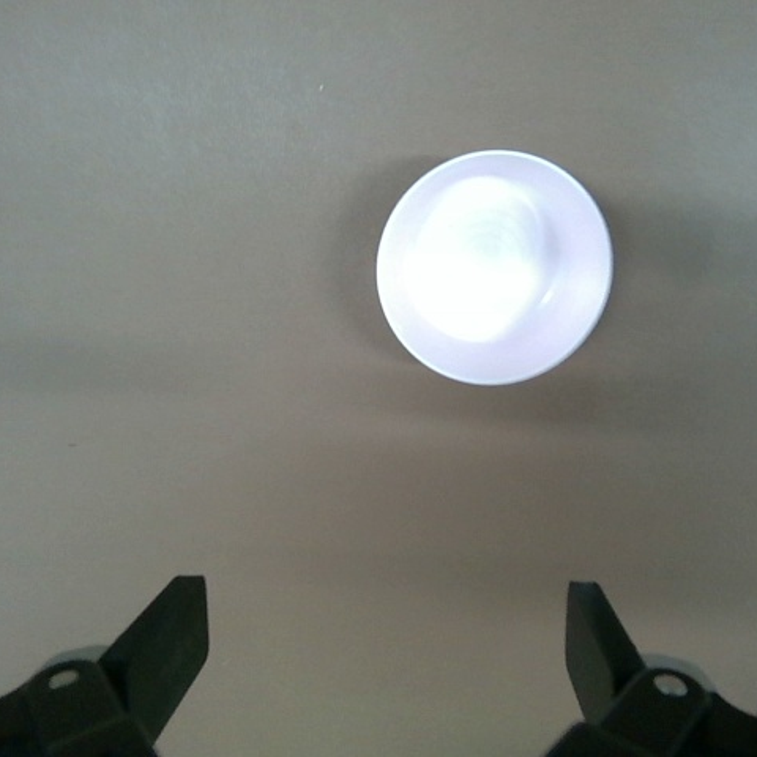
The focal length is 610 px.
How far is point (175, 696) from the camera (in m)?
0.136
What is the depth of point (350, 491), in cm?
40.5
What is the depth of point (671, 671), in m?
0.110
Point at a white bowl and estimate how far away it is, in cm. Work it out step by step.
Pixel: (495, 264)
Edge pixels: (377, 267), (611, 267)
Apparent size = 611 - 377 = 234 px
Actual size ≈ 12.7 cm
Depth = focal length * actual size / apparent size = 610 * 12.7 / 234 = 33.1 cm
